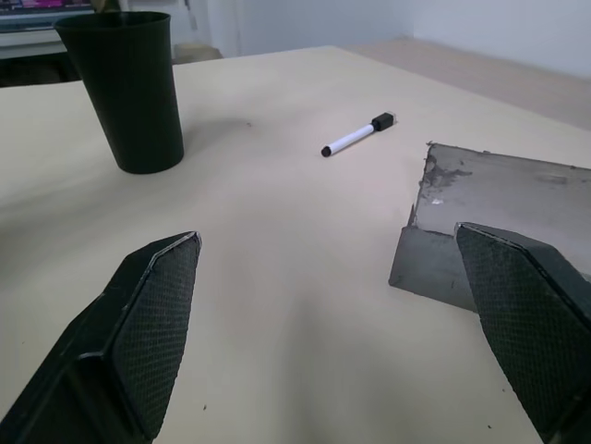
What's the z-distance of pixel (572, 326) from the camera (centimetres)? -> Approximately 6.0 cm.
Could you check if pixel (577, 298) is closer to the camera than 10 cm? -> yes
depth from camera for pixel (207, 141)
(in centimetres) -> It's 36.1 cm away.
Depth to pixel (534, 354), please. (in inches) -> Around 2.7 in.
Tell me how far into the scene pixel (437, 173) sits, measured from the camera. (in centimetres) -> 26.1 cm, roughly.
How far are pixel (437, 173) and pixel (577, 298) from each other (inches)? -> Around 8.4 in.
